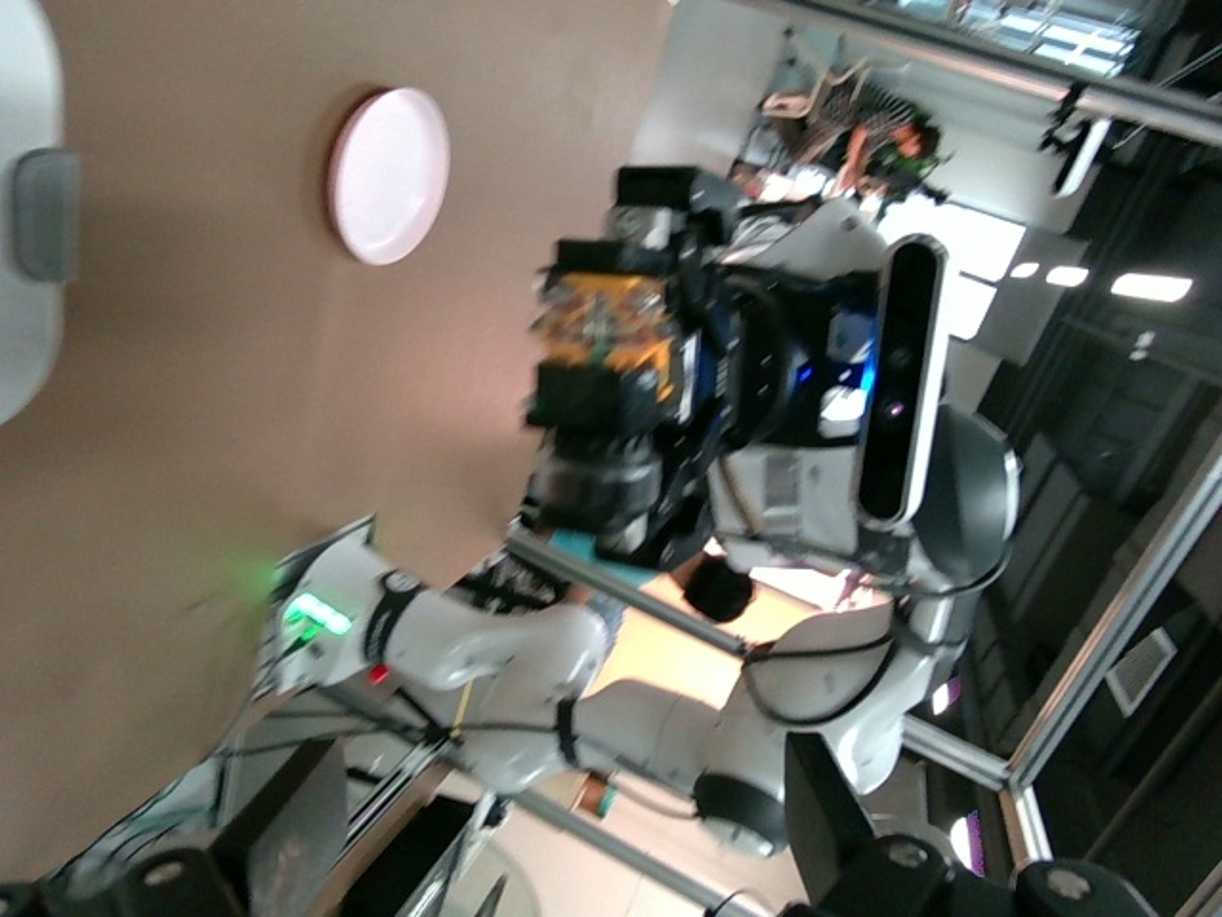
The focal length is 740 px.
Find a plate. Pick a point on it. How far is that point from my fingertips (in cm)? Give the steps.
Where the fingertips would meet: at (570, 746), depth ≈ 16.4 cm
Plate: at (392, 148), depth ≈ 76.1 cm
Forward = object depth - fingertip depth = 76.1 - 16.4 = 59.7 cm
Right of the fingertips ≈ -22.2 cm
Down from the fingertips ≈ -39.2 cm
Distance = sqrt(forward^2 + right^2 + down^2) = sqrt(59.7^2 + (-22.2)^2 + (-39.2)^2) = 74.8 cm
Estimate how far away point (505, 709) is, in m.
0.85
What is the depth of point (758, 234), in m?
0.31
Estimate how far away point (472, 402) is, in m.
1.18
